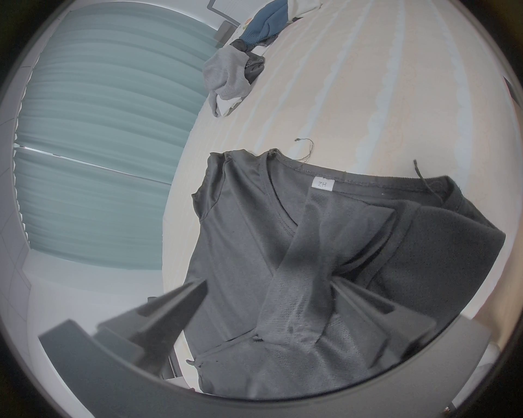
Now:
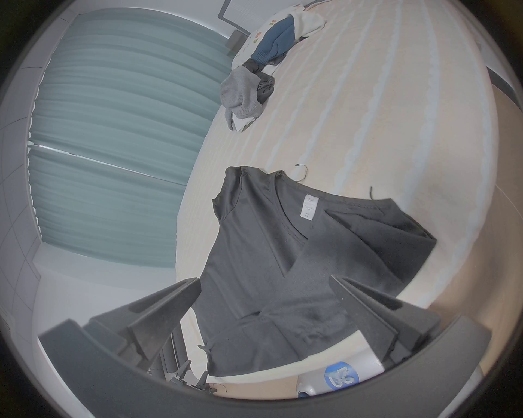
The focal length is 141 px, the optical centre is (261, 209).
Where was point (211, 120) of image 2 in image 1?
[197, 113]
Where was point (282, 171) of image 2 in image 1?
[276, 149]
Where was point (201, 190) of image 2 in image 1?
[185, 186]
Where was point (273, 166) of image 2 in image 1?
[265, 146]
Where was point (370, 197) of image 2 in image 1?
[417, 175]
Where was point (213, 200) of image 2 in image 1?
[193, 195]
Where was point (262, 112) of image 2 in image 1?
[251, 90]
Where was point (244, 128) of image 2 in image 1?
[229, 111]
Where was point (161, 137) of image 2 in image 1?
[145, 133]
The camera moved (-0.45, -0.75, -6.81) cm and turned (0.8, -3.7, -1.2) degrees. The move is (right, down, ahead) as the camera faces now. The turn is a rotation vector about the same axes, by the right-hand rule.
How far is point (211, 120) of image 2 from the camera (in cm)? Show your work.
Same point in image 1: (197, 113)
Lens distortion: too large to triangulate
Estimated depth ≈ 128.2 cm
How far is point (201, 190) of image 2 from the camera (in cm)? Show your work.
Same point in image 1: (185, 186)
Lens distortion: too large to triangulate
Estimated depth ≈ 70.2 cm
